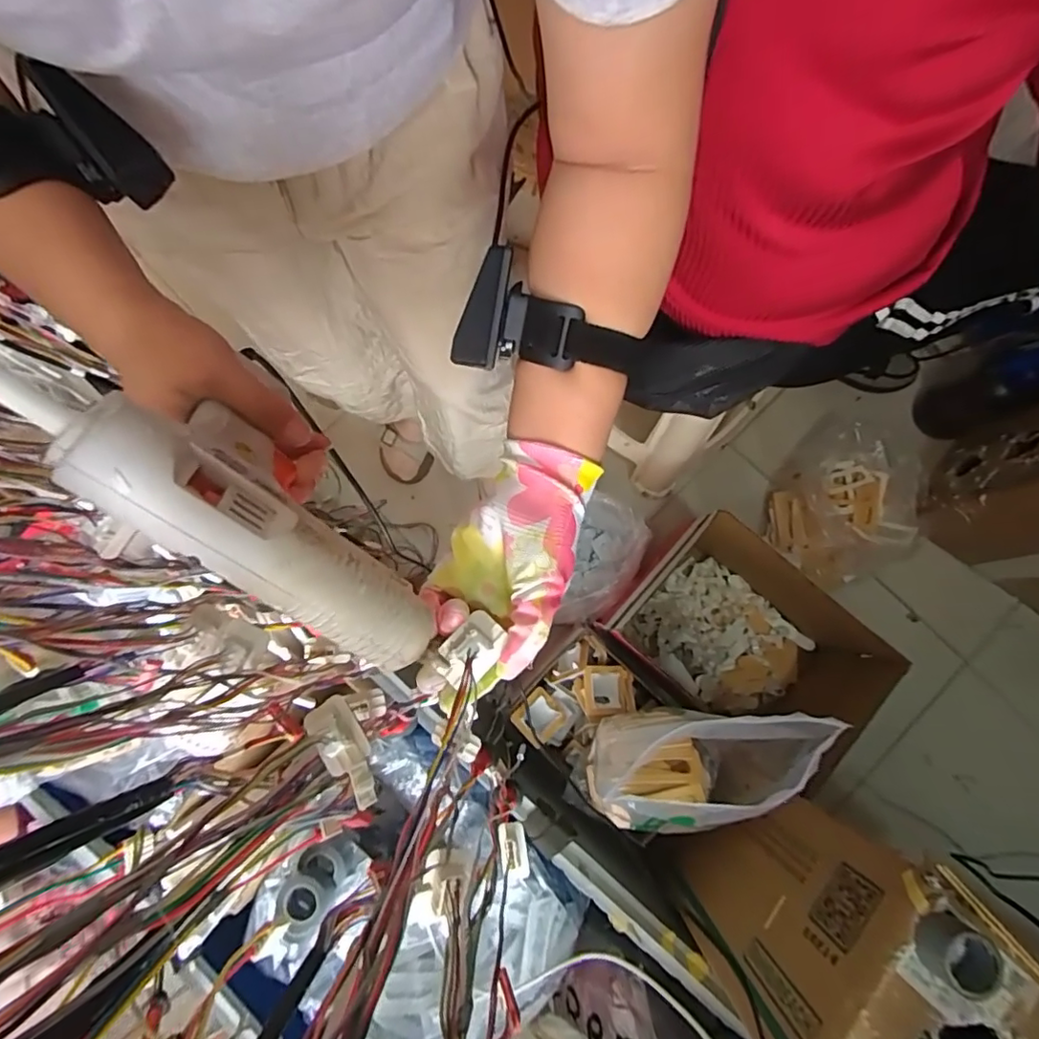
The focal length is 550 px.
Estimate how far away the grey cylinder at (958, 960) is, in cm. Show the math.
Opposite edges: (916, 924), (998, 985)
Actual span ≈ 8.2 cm
Span in the image = √((998 − 916)² + (985 − 924)²) = 102 px
Depth = focal length × actual span / span in the image = 550 × 8.2 / 102 = 44.2 cm
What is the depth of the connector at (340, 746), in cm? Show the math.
Opposite edges: (319, 705), (376, 802)
Actual span ≈ 6.8 cm
Span in the image = √((376 − 319)² + (802 − 705)²) = 113 px
Depth = focal length × actual span / span in the image = 550 × 6.8 / 113 = 33.1 cm
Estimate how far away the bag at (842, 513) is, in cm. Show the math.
Opposite edges: (899, 442), (793, 564)
Actual span ≈ 31.4 cm
Span in the image = √((899 − 793)² + (564 − 442)²) = 162 px
Depth = focal length × actual span / span in the image = 550 × 31.4 / 162 = 106.6 cm
